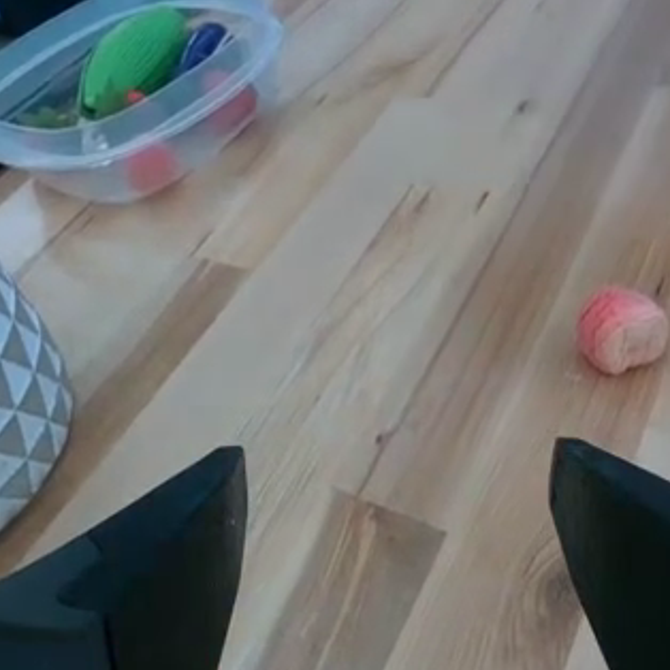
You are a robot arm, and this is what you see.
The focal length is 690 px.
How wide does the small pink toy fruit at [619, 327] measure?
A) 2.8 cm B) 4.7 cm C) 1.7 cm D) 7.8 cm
A
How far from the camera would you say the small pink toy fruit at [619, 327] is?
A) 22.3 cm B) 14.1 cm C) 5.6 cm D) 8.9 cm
A
